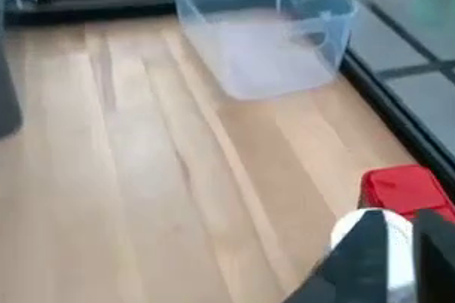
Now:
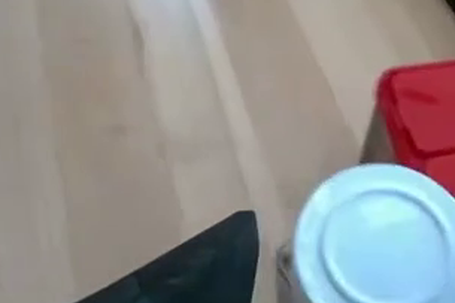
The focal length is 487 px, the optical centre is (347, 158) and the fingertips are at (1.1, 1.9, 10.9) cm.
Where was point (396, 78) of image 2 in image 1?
[372, 175]
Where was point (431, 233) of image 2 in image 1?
[402, 240]
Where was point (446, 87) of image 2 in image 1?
[402, 179]
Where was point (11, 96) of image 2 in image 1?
[96, 209]
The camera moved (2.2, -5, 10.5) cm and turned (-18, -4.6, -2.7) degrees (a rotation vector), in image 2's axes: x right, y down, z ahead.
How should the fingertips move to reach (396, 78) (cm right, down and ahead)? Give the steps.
In image 1: (372, 175)
Lens distortion: small
Without the rotation = (372, 175) rotated by (18, 4.6, 2.7) degrees = (416, 20)
Shift in y = 20 - 78 = -58 px
Pixels from centre = 20 - 158 = -138 px
Depth = (focal length * move down - pixels from centre * move ahead) / shift = (487 * (-5) - (-138) * 10.5) / (-58) = (-2435 - (-1449)) / (-58) = -986 / (-58) = 17.0 cm
Right of the camera = (x - centre x) * depth / focal length = (396 - 347) * 17.0 / 487 = 1.7 cm
Down from the camera = (y - centre y) * depth / focal length = (78 - 158) * 17.0 / 487 = -2.8 cm
From the fingertips = (right, down, depth) - fingertips = (1.7, -2.8, 17.0) - (1.1, 1.9, 10.9) = (0.6, -4.7, 6.1) cm
Between the fingers? no
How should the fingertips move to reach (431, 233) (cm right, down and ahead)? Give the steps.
In image 1: (402, 240)
Lens distortion: small
Without the rotation = (402, 240) rotated by (18, 4.6, 2.7) degrees = (442, 89)
Shift in y = 89 - 233 = -144 px
Pixels from centre = 89 - 158 = -69 px
Depth = (focal length * move down - pixels from centre * move ahead) / shift = (487 * (-5) - (-69) * 10.5) / (-144) = (-2435 - (-724.5)) / (-144) = -1710.5 / (-144) = 11.9 cm
Right of the camera = (x - centre x) * depth / focal length = (431 - 347) * 11.9 / 487 = 2.1 cm
Down from the camera = (y - centre y) * depth / focal length = (233 - 158) * 11.9 / 487 = 1.8 cm
From the fingertips = (right, down, depth) - fingertips = (2.1, 1.8, 11.9) - (1.1, 1.9, 10.9) = (1.0, -0.1, 1.0) cm
Between the fingers? maybe
